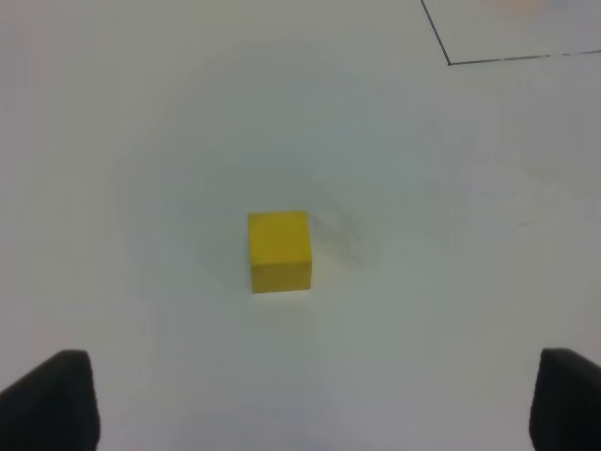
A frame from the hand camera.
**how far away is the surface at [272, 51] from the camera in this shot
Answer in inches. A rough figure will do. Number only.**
20

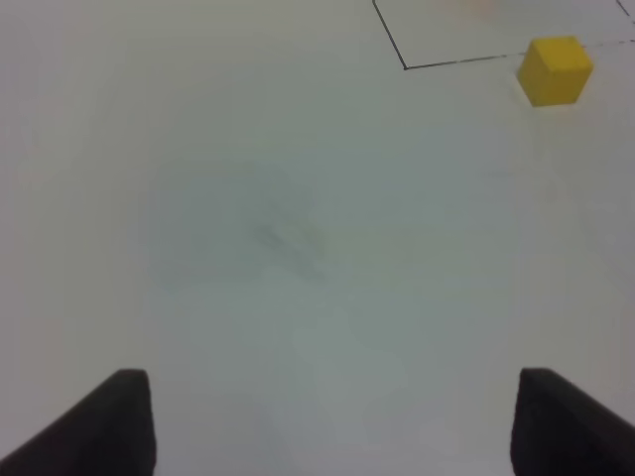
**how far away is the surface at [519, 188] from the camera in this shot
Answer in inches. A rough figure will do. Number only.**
17

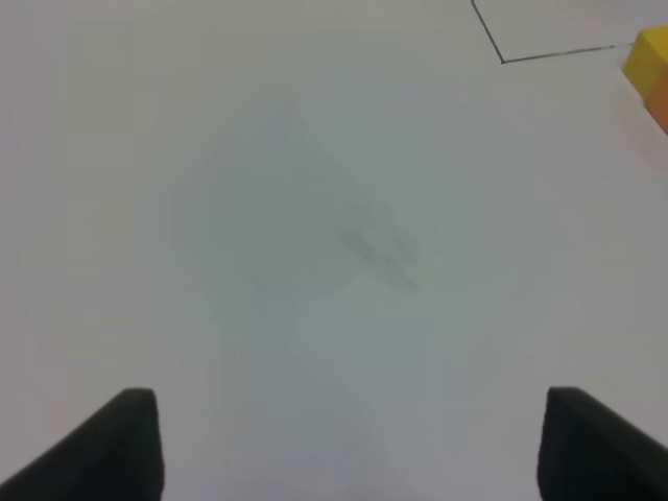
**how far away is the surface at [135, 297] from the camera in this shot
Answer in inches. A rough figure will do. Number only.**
15

